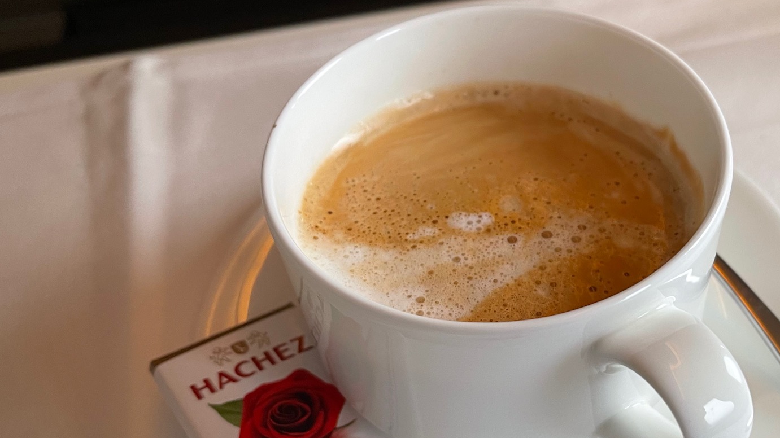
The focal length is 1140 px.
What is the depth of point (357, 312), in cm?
19.9
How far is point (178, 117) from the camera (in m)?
0.32
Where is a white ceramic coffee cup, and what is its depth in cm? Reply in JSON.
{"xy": [547, 351], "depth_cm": 19.6}
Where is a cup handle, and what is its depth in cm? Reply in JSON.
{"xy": [682, 391], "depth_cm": 18.7}
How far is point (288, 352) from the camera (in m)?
0.24
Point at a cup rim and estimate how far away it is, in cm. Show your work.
Location: (500, 325)
Edge pixels: (263, 207), (731, 163)
Size in pixels = sqrt((731 - 263)^2 + (207 - 163)^2) = 470 px
Physical size: about 8.4 cm
Depth = focal length * physical size / size in pixels = 1140 * 8.4 / 470 = 20.4 cm
